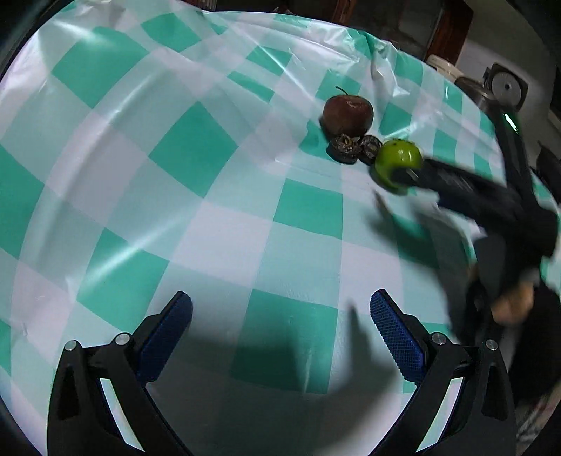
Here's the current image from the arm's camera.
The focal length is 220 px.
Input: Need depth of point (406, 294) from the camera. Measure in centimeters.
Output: 14.6cm or so.
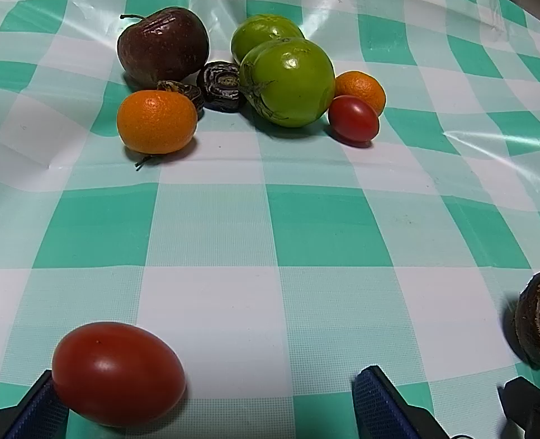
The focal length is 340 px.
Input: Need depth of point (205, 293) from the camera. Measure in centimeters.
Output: 13.3cm or so.
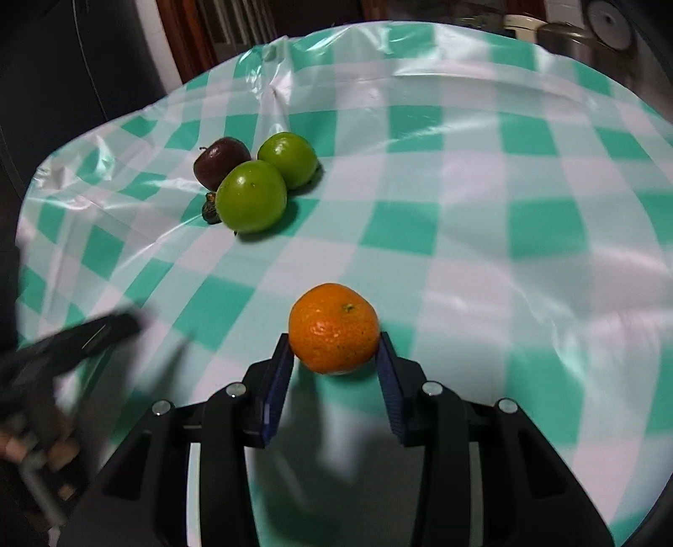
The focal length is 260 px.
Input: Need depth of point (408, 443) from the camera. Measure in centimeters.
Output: 6.5cm or so.
